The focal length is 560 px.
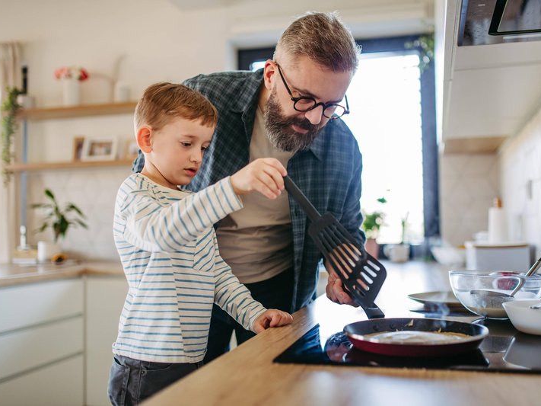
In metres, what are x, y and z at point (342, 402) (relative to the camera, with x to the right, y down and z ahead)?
(0.07, 0.20, 0.55)

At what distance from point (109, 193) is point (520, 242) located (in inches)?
94.5

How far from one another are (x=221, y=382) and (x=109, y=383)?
56 cm

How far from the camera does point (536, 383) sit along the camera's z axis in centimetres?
61

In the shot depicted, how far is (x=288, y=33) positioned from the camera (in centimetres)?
132

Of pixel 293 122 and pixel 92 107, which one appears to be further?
pixel 92 107

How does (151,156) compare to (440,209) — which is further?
(440,209)

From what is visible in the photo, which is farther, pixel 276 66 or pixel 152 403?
pixel 276 66

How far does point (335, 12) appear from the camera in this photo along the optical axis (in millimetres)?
1502

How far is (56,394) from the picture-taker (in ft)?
8.65

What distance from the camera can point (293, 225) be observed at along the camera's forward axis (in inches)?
55.8

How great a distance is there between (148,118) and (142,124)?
0.02m

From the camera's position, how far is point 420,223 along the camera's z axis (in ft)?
10.5

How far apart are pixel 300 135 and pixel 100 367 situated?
1946 millimetres

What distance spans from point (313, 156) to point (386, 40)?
202 centimetres

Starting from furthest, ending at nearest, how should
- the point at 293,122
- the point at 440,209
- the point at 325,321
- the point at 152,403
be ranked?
the point at 440,209, the point at 293,122, the point at 325,321, the point at 152,403

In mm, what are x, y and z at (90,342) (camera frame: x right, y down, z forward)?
(-896, 692, 2789)

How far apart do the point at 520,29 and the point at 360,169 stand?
2.03 feet

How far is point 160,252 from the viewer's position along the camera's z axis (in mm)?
1044

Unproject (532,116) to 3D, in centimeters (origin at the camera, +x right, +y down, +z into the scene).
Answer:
(88, -29, 186)

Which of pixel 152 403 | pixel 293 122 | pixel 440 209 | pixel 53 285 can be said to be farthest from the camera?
pixel 440 209

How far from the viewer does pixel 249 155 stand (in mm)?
1488

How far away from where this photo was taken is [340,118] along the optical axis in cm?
154
